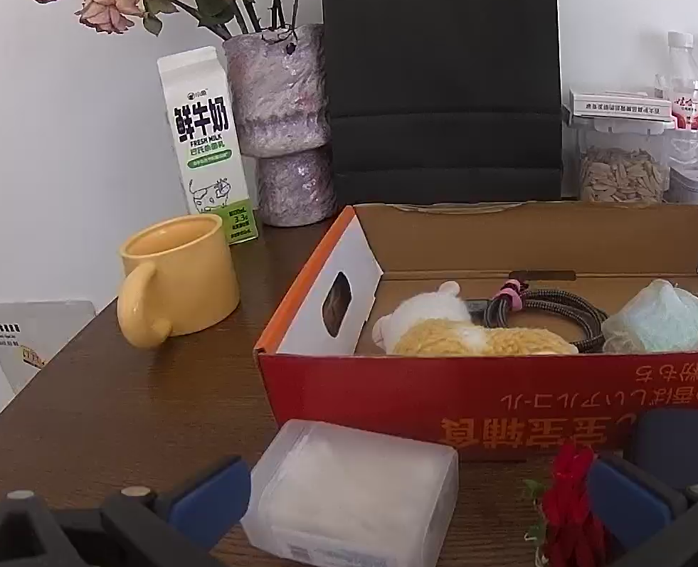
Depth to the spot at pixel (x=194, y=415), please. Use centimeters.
33.5 centimeters, roughly.
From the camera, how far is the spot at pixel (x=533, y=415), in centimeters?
It's roughly 23.6 centimeters from the lens.
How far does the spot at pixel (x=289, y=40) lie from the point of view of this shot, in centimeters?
Roughly 54.3 centimeters from the viewpoint.
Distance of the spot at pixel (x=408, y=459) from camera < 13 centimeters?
Nope
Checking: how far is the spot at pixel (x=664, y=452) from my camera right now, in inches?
It's roughly 6.9 inches from the lens.
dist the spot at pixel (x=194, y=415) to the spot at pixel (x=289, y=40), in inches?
Straight line: 16.2 inches.
